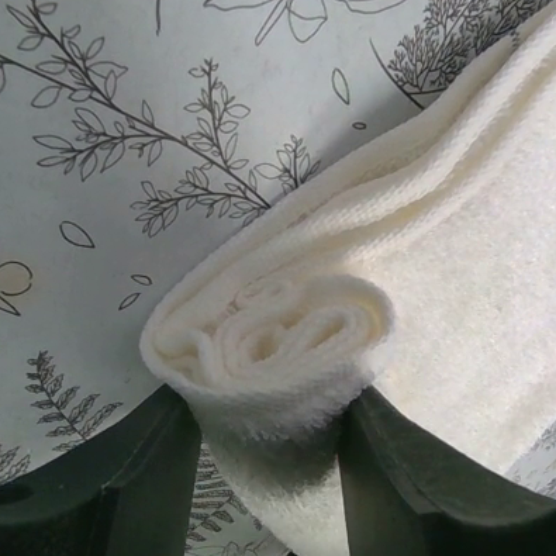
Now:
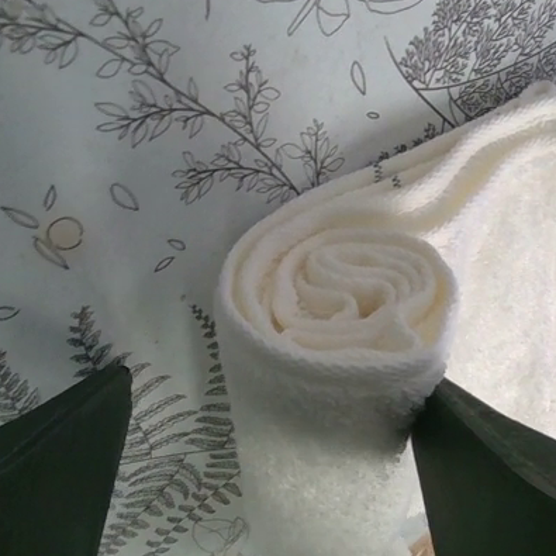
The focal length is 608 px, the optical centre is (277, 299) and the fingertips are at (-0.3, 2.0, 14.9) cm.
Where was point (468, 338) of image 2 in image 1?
[452, 352]
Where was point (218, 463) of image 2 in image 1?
[206, 493]
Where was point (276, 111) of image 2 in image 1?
[247, 130]
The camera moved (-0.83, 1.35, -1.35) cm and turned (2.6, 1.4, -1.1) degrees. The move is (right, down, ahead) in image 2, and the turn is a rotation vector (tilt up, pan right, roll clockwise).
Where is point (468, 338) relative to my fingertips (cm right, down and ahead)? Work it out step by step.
Match in image 1: (452, 352)
Lens distortion: small
Corrected for the turn = (452, 352) rotated by (-2.6, -1.4, 1.1) degrees = (436, 383)
Disparity in y = 383 - 338 = 45 px
Pixels from centre = 383 - 299 = 84 px
Depth = (focal length * move down - pixels from centre * move ahead) / disparity = (608 * 1.35 - 84 * (-1.35)) / 45 = (820.8 - (-113.4)) / 45 = 934.2 / 45 = 20.8 cm
Right of the camera = (x - centre x) * depth / focal length = (468 - 277) * 20.8 / 608 = 6.5 cm
Down from the camera = (y - centre y) * depth / focal length = (338 - 299) * 20.8 / 608 = 1.3 cm
From the fingertips = (right, down, depth) - fingertips = (6.5, 1.3, 20.8) - (-0.3, 2.0, 14.9) = (6.8, -0.7, 5.9) cm
Is that point where the fingertips would close? no
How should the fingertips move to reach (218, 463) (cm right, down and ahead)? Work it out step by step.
Match in image 1: (206, 493)
Lens distortion: small
Corrected for the turn = (206, 493) rotated by (-2.6, -1.4, 1.1) degrees = (186, 523)
Disparity in y = 523 - 463 = 60 px
Pixels from centre = 523 - 299 = 224 px
Depth = (focal length * move down - pixels from centre * move ahead) / disparity = (608 * 1.35 - 224 * (-1.35)) / 60 = (820.8 - (-302.4)) / 60 = 1123.2 / 60 = 18.7 cm
Right of the camera = (x - centre x) * depth / focal length = (218 - 277) * 18.7 / 608 = -1.8 cm
Down from the camera = (y - centre y) * depth / focal length = (463 - 299) * 18.7 / 608 = 5.0 cm
From the fingertips = (right, down, depth) - fingertips = (-1.8, 5.0, 18.7) - (-0.3, 2.0, 14.9) = (-1.5, 3.0, 3.8) cm
Is that point where the fingertips would close? no
